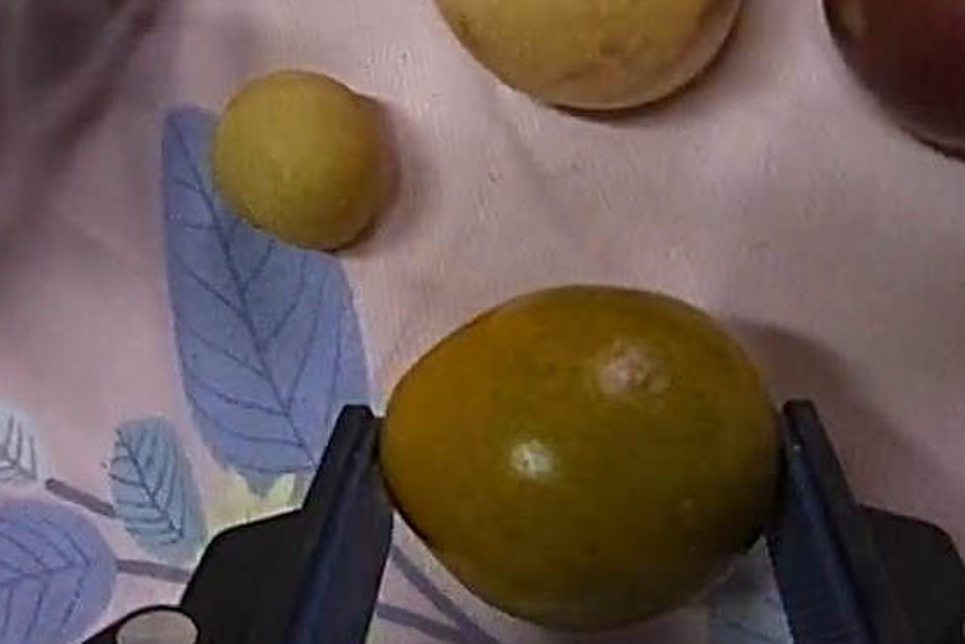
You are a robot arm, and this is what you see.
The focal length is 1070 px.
Plotting raw top-origin pixel (x, y) centers on a standard y-up chart, which point sits nearer the chart's bottom, the small yellow fruit at (301, 158) or the greenish-orange fruit at (580, 455)?
the small yellow fruit
From the viewpoint of someone standing in front of the camera but facing away from the lens, on which side, left or right, does the greenish-orange fruit at (580, 455) sit relative to the small yellow fruit at (301, 158)?
right
If the robot clears objects from right to left in the image, which does it pick first, the greenish-orange fruit at (580, 455) or the small yellow fruit at (301, 158)?
the greenish-orange fruit
Would the lens need a shorter focus distance for the small yellow fruit at (301, 158) than for the greenish-orange fruit at (580, 455)?
no
